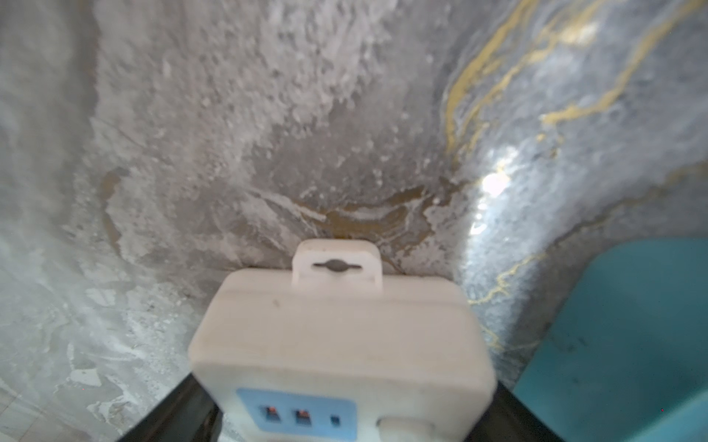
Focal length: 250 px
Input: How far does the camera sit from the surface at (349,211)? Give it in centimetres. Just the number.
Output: 6.9
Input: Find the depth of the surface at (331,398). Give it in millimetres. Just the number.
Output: 66
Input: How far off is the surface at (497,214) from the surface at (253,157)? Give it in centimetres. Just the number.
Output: 6.4
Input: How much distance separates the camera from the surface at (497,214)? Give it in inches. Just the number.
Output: 2.5
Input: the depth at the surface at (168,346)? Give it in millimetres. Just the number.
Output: 126
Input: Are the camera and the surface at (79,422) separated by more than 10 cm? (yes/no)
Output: Yes.
